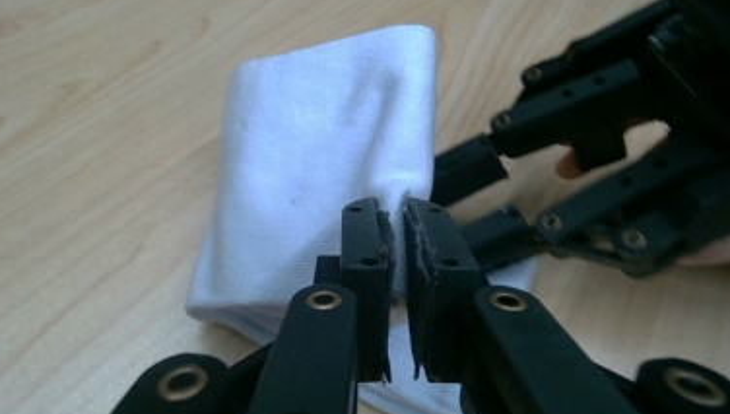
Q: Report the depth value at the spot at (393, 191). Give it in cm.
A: 9.8
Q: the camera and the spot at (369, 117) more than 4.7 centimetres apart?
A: yes
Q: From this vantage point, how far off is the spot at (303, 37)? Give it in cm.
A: 24.6
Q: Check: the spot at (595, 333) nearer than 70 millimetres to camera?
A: no
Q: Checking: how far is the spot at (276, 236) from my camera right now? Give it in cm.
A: 10.1
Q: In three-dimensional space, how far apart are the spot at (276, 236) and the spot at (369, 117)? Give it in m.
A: 0.039
